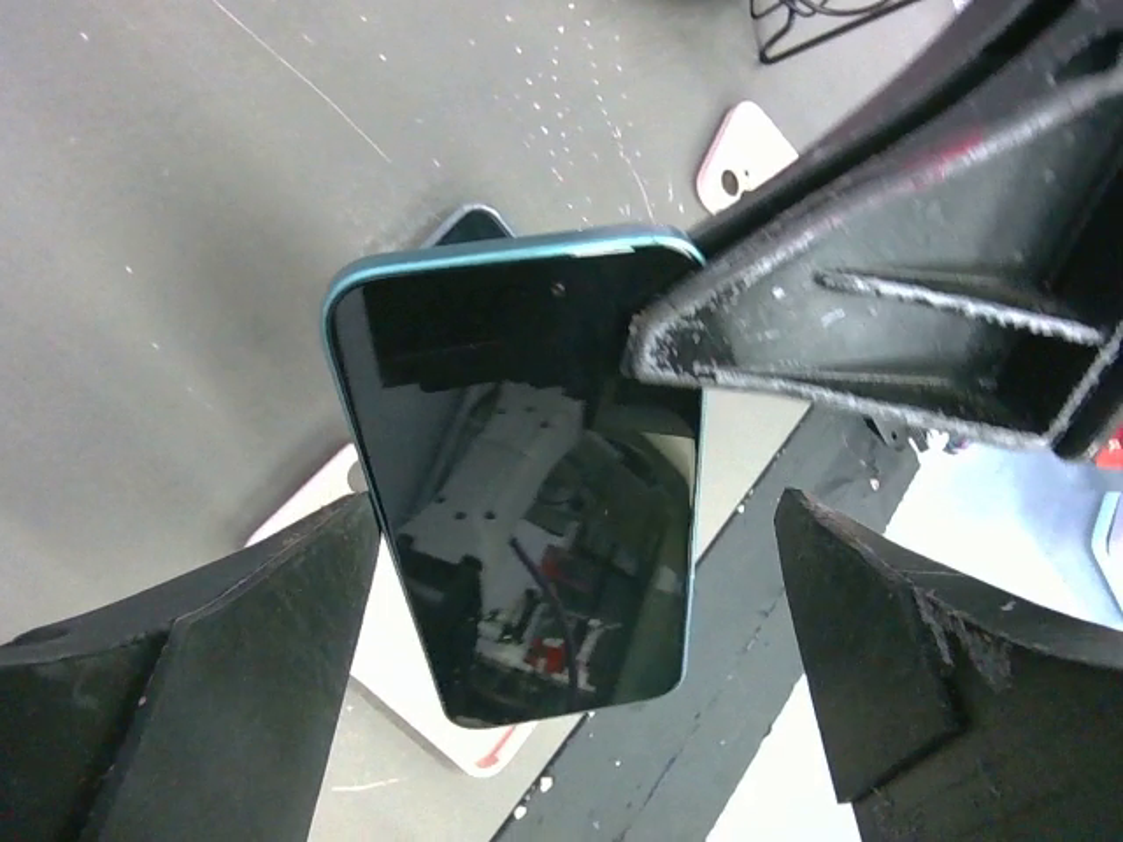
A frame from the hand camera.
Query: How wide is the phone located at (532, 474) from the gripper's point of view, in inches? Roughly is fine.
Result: roughly 3 in
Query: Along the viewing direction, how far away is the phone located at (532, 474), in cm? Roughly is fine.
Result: roughly 14 cm
